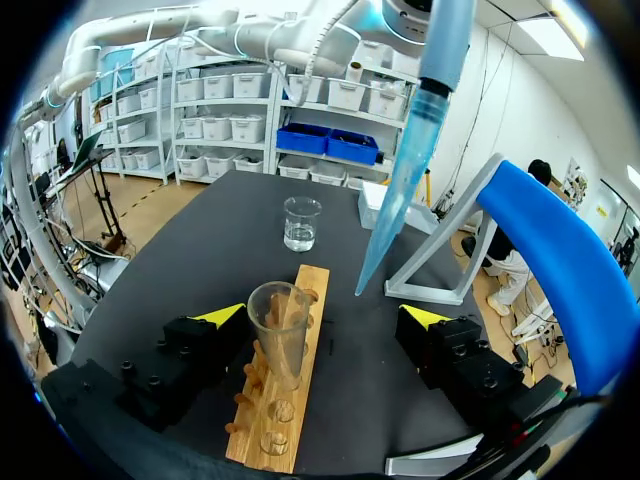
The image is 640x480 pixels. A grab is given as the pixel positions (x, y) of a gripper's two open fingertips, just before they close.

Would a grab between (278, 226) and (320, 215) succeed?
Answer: Yes

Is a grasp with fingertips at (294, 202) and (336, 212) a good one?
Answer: No

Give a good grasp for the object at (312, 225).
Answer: [[277, 218], [324, 223]]

